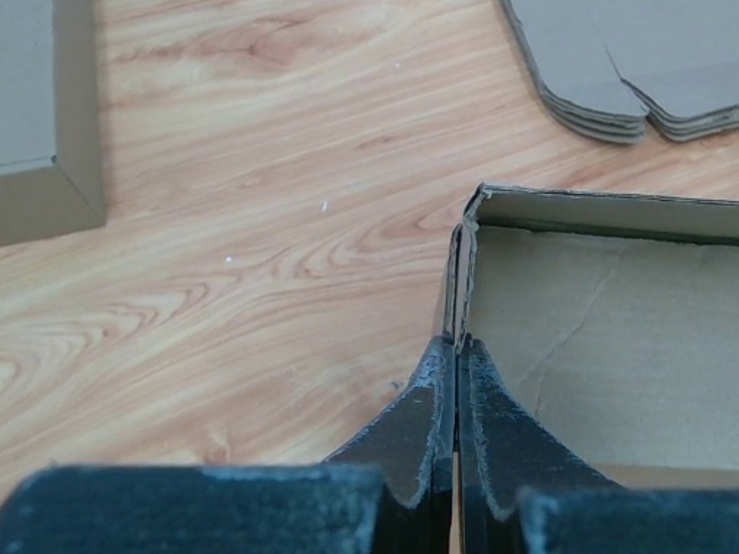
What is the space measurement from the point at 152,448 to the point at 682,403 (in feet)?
0.867

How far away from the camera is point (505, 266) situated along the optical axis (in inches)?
6.66

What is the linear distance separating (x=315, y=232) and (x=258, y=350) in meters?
0.078

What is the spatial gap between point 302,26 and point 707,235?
371 mm

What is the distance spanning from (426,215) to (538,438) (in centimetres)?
30.7

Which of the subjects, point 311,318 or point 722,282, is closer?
point 722,282

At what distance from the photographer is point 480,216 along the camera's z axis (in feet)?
0.551

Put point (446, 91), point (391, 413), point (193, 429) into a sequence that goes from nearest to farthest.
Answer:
point (391, 413), point (193, 429), point (446, 91)

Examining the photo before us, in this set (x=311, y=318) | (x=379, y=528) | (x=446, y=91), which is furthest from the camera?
(x=446, y=91)

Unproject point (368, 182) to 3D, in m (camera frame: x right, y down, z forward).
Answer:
(0.000, -0.059, 0.399)

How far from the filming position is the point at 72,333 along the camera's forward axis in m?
0.361

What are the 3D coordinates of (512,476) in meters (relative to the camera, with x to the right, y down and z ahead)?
(0.017, 0.023, 0.072)

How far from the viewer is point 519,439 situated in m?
0.085

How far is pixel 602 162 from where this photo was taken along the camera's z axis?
1.310 ft

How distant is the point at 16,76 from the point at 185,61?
0.377 feet

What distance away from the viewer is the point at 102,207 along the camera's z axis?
0.391 metres

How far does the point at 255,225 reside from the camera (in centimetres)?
38.8

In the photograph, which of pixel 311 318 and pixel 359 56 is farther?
pixel 359 56

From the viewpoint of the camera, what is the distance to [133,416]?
0.339 metres

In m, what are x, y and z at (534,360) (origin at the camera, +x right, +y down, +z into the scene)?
(0.042, 0.021, 0.157)

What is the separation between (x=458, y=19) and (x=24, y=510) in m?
0.481

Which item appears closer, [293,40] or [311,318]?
[311,318]

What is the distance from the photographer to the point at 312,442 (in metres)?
0.327
